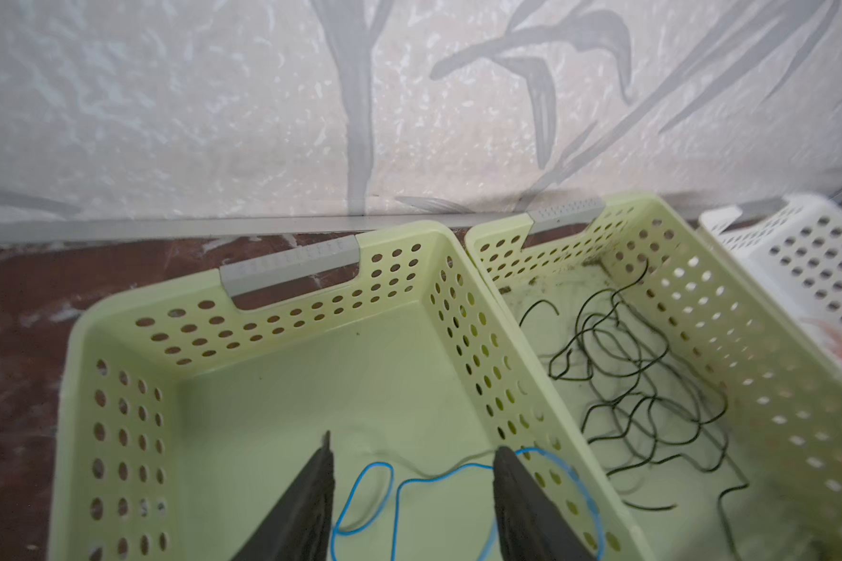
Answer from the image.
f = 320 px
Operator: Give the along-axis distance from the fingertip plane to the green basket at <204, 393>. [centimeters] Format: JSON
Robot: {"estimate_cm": 9.8}
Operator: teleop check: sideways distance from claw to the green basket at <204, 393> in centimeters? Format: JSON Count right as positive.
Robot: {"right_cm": -14.0}
